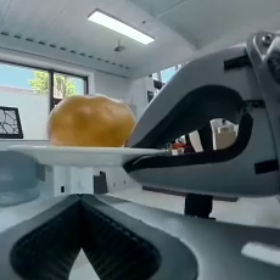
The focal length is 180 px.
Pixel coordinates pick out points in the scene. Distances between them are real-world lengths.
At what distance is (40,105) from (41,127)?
440 mm

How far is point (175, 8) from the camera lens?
2333 millimetres

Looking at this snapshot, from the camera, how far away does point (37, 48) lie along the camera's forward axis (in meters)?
2.702

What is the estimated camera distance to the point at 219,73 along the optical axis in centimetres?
12.0

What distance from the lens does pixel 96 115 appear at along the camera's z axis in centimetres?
14.9

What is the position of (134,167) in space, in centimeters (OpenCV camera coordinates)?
(-0.4, 2.1, 14.6)

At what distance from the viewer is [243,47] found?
0.366 feet

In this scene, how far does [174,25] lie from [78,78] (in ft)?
7.434

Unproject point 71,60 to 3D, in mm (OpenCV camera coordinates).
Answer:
(-1334, -1608, 3274)

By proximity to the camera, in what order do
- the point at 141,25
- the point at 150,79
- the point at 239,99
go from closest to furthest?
the point at 239,99 → the point at 141,25 → the point at 150,79

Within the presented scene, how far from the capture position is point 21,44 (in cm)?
245.7

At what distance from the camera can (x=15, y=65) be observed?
267.6 cm

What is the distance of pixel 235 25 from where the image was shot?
114.46 inches

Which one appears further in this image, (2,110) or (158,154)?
(2,110)

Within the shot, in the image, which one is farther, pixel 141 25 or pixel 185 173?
pixel 141 25

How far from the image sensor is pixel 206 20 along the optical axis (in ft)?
8.891

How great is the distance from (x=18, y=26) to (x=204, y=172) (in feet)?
10.769

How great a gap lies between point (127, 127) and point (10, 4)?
9.250ft

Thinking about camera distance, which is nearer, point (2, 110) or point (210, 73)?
point (210, 73)

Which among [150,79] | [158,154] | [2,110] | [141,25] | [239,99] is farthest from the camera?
[150,79]

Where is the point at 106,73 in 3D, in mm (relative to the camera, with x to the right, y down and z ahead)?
(-724, -1522, 3992)

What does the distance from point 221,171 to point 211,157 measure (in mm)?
10

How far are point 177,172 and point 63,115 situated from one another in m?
0.099
